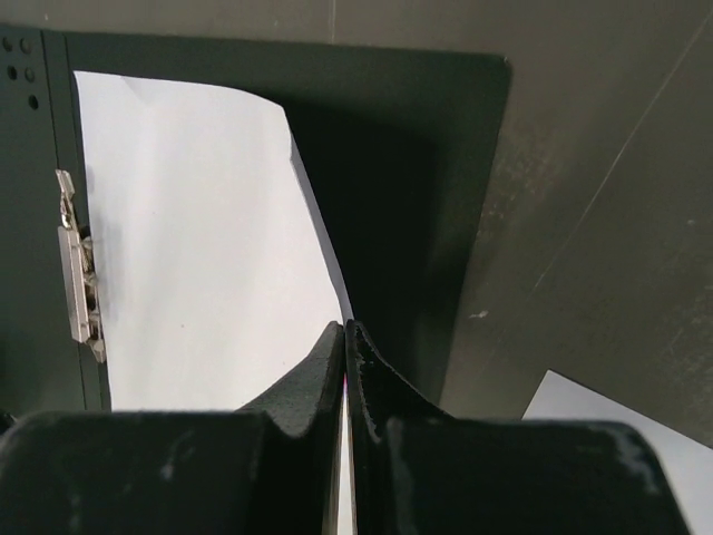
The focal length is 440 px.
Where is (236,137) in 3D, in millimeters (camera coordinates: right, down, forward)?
(-50, -56, 183)

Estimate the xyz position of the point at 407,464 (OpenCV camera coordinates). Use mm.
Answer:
(4, 14, 32)

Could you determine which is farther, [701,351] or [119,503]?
[701,351]

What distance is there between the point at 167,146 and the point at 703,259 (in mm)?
211

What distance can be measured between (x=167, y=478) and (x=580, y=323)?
0.135 metres

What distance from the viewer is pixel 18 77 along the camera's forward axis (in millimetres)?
255

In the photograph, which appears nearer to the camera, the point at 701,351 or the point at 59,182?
the point at 701,351

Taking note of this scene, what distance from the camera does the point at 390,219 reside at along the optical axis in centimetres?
16.0

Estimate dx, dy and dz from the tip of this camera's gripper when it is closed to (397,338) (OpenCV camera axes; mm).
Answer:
(20, 6, 22)

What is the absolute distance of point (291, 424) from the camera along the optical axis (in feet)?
0.226

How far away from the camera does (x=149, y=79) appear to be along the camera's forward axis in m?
0.201

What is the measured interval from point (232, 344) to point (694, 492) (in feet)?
0.620

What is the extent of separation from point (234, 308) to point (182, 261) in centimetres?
3.9

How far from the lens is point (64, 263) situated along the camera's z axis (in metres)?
0.258

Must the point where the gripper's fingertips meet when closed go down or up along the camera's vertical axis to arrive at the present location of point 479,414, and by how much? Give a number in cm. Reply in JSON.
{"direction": "down", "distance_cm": 3.3}

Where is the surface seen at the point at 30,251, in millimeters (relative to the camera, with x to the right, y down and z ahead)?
(-229, -14, 304)

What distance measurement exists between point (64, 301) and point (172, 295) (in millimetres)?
121

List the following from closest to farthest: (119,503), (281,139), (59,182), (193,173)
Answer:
1. (119,503)
2. (281,139)
3. (193,173)
4. (59,182)

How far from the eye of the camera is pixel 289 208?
180 millimetres

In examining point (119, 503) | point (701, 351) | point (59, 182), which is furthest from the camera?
point (59, 182)

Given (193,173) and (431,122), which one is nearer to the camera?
(431,122)

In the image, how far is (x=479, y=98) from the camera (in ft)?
0.441

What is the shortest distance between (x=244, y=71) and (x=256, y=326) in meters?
0.111

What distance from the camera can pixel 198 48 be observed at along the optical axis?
7.26 inches

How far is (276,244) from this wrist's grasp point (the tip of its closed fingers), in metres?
0.058

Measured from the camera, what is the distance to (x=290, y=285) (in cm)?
18.9

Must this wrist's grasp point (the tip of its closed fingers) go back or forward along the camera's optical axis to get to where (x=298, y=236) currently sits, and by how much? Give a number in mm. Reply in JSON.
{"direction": "forward", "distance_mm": 32}
